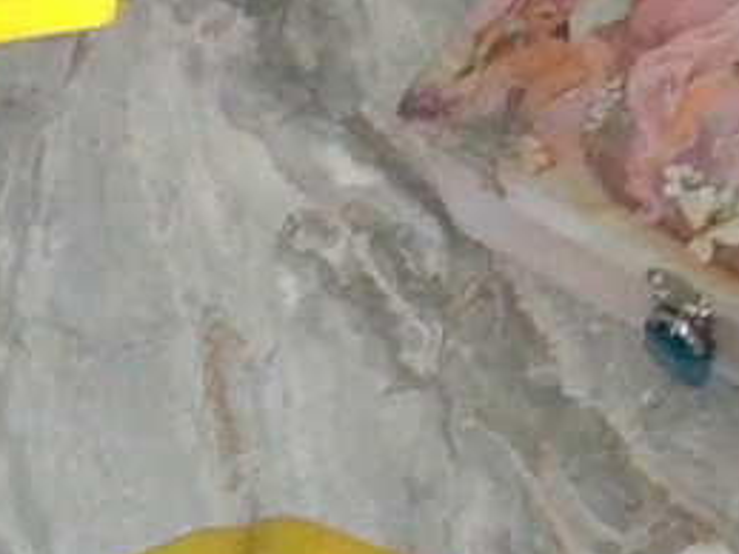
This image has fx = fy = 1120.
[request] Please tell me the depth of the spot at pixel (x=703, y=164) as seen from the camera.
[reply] 15.0in
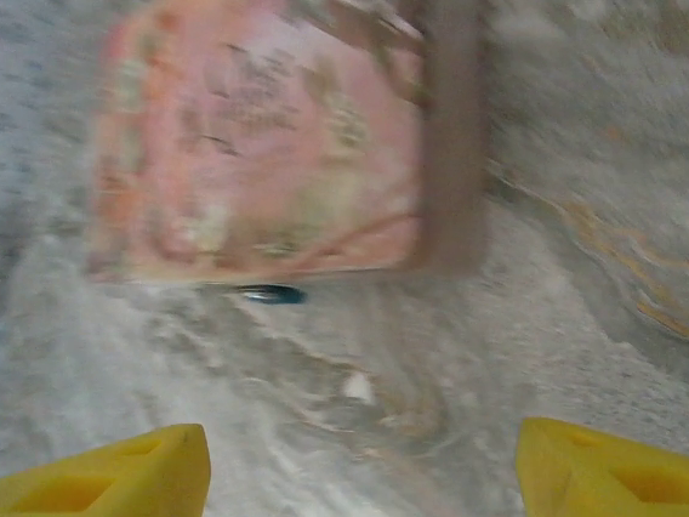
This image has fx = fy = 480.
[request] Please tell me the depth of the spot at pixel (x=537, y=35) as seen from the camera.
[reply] 9.5in
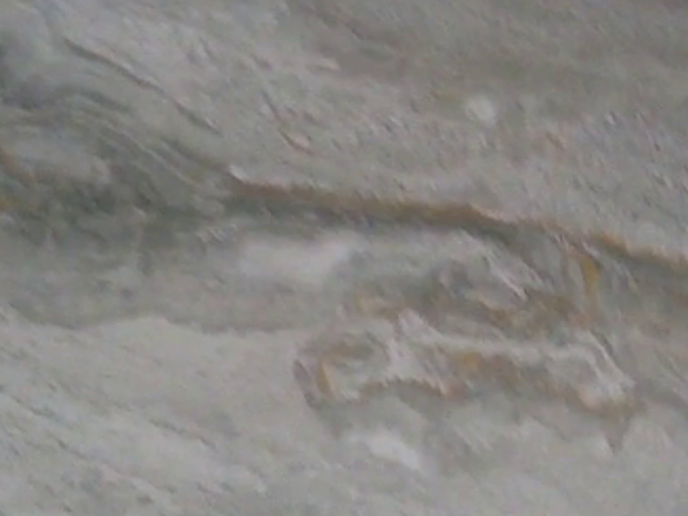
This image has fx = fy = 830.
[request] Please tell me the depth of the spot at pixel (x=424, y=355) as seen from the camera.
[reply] 9.8in
